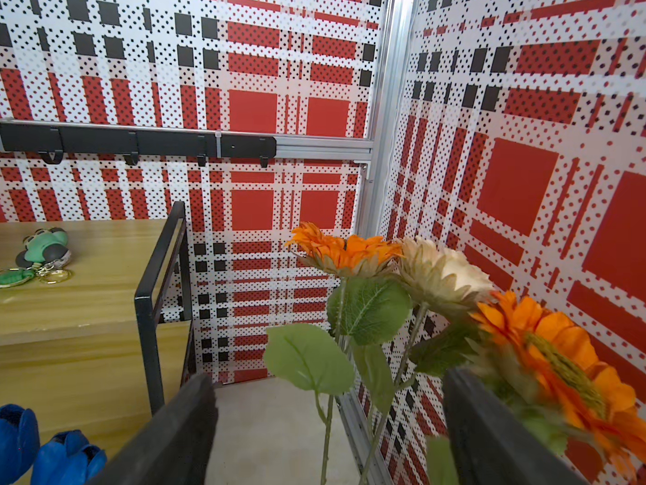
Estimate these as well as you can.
Q1. How long would the leaf @ (304, 357) be if I held it up to a ruler?
A1. It comes to about 7.1cm.

Q2. I'd like to know the distance between the leaf @ (304, 357) and the green keychain @ (45, 256).
A2. It comes to 27.4cm.

Q3. nearer the camera? the green keychain @ (45, 256) or the leaf @ (304, 357)
A3. It looks like the leaf is nearer.

